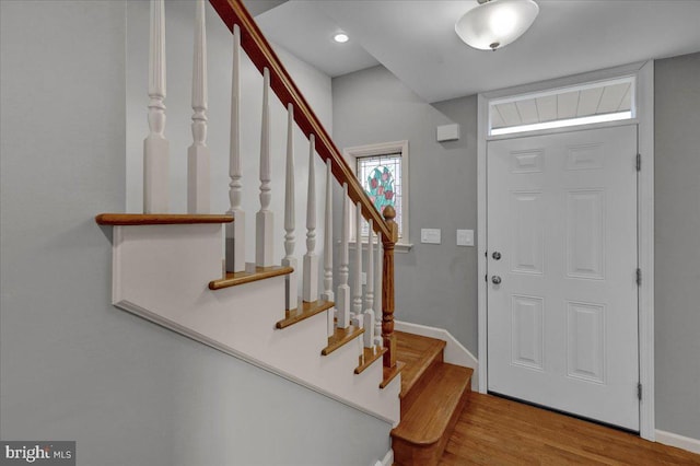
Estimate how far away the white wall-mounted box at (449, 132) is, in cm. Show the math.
Endpoints: (436, 132), (460, 132)
True span ~ 20.8 cm
Span in pixels = 460 - 436 = 24 px
Focal length ~ 310 px
Depth = focal length * true span / span in pixels = 310 * 20.8 / 24 = 268.7 cm
